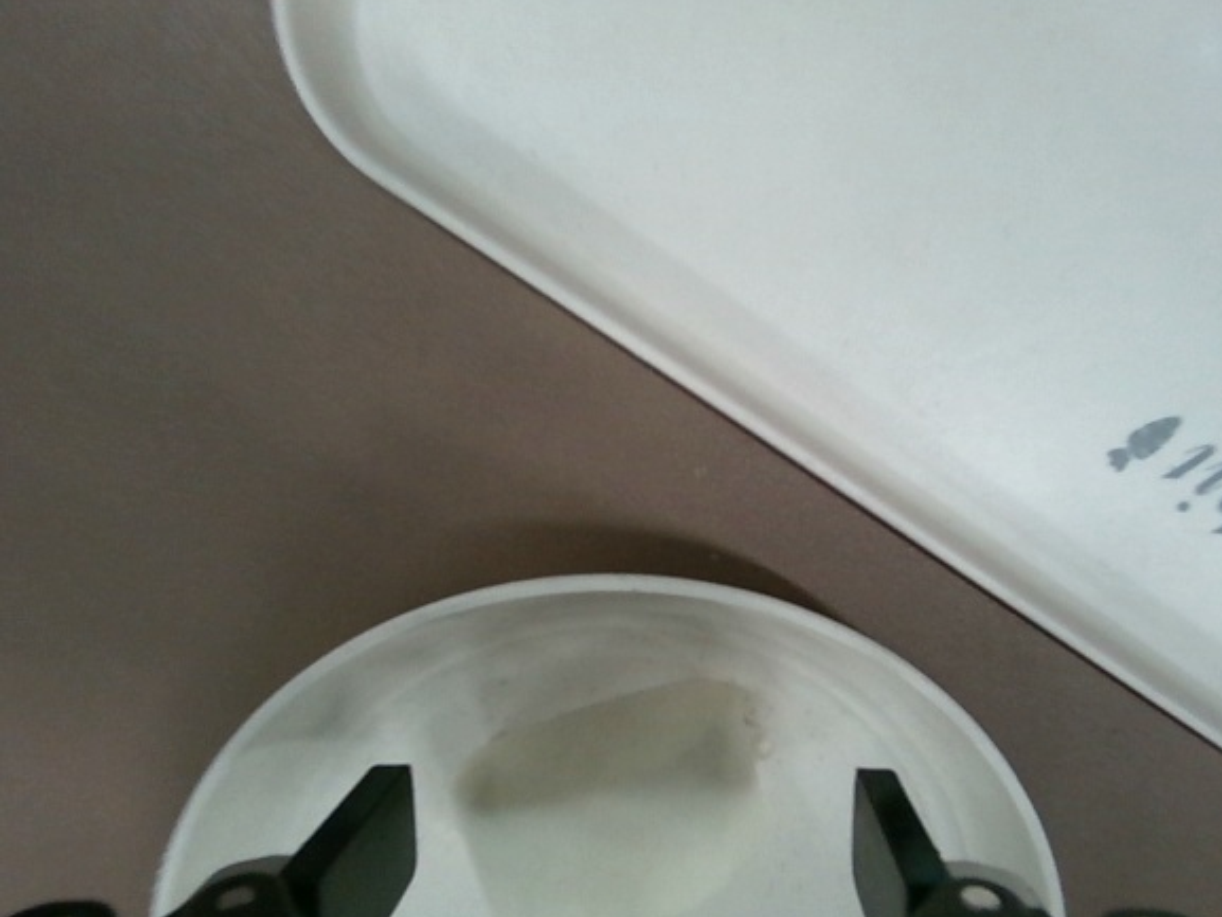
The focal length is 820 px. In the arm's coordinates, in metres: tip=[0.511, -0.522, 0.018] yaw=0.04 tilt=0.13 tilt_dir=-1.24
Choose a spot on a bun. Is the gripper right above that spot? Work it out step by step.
Bun: at (615, 812)
Going straight down, the gripper lands at: (634, 772)
Offset right in the image ≈ -0.004 m
Offset up in the image ≈ -0.010 m
Image right, in the arm's axes = (cos(yaw), sin(yaw)) = (cos(0.04), sin(0.04)) = (0.999, 0.040)
Image up, in the arm's axes = (-sin(yaw), cos(yaw)) = (-0.040, 0.999)
Move = offset right · image right + offset up · image up = -0.004 · (0.999, 0.040) + (-0.010) · (-0.040, 0.999) = (-0.004, -0.010) m
Goal = tip + move = (0.511, -0.522) + (-0.004, -0.010) = (0.507, -0.532) m
Distance to move = √((-0.004)² + (-0.010)²) = 0.011 m
Lined up (within 0.02 m)? 0.011 < 0.02, so yes
